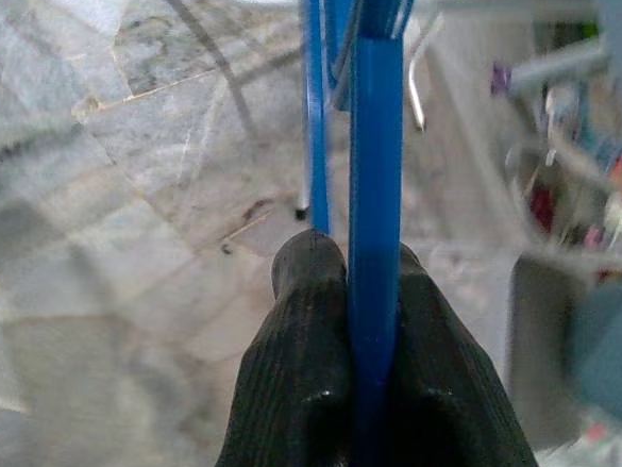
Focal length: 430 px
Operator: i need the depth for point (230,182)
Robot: 872 mm
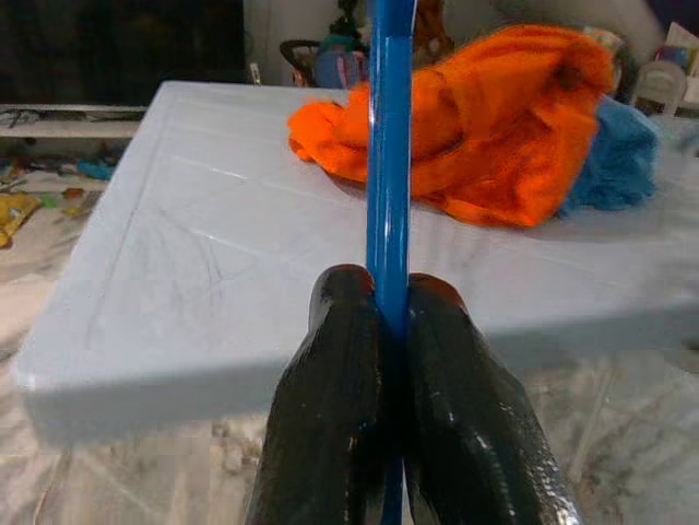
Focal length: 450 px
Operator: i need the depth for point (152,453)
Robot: 966 mm
